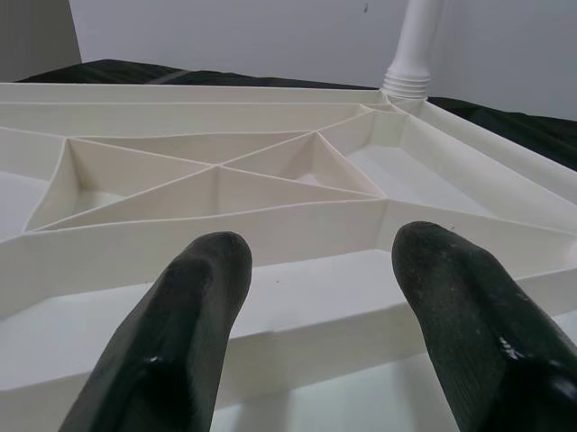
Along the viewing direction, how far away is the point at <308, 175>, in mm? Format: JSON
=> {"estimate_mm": 259}
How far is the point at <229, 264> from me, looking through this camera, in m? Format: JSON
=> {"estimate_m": 0.088}
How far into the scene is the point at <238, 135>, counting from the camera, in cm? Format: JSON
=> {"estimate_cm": 24.4}
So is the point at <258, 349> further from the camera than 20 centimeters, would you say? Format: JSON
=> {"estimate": false}
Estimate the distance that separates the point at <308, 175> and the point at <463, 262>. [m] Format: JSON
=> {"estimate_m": 0.192}
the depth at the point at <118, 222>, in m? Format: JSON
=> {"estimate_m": 0.162}
